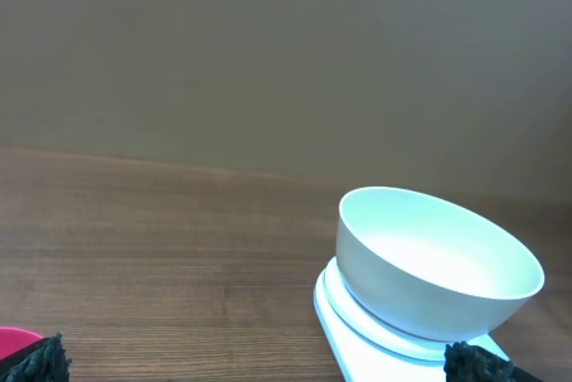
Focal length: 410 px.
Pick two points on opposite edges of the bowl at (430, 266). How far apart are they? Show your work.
Actual span ≈ 13.5 cm
Edge pixels: (338, 231), (521, 304)
Span in pixels = √((521 - 338)² + (304 - 231)²) = 197 px
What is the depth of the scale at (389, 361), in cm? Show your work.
Actual span ≈ 6.6 cm
Edge pixels: (343, 372), (423, 338)
Span in pixels = √((423 - 343)² + (372 - 338)²) = 87 px
Depth = focal length · actual span / span in pixels = 410 · 6.6 / 87 = 31.1 cm
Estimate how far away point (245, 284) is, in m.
0.39
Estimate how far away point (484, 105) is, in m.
0.66
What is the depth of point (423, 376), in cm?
30.5
